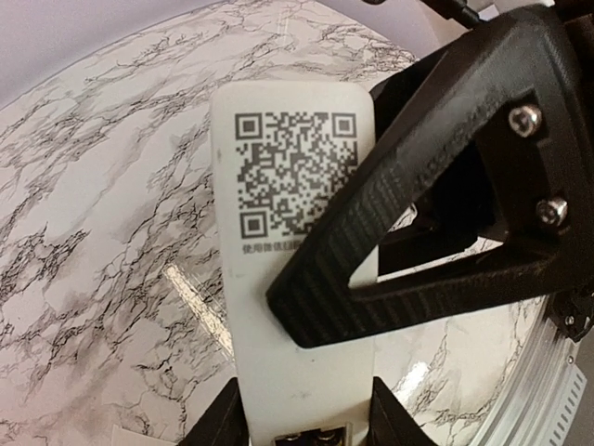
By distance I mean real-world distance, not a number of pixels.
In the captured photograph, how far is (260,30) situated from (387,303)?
51.9 cm

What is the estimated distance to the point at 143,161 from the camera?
0.959 feet

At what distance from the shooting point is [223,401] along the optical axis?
71mm

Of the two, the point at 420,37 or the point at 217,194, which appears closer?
the point at 217,194

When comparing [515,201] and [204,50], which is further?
[204,50]

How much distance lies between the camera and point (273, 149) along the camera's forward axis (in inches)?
2.40

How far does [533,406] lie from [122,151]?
0.510 m

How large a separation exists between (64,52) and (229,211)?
560 mm

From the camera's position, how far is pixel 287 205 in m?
0.063

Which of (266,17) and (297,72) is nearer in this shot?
(297,72)

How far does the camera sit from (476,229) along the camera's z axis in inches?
4.20

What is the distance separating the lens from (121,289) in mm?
231

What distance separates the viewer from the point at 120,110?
0.322 meters

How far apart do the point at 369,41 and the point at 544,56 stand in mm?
525

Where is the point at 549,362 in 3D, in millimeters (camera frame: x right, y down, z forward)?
(271, 146, 249)

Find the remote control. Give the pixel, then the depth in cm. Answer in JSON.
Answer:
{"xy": [297, 158], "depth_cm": 6.2}

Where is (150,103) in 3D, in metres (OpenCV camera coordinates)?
(-0.186, -0.154, 0.331)

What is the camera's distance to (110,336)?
0.212 metres
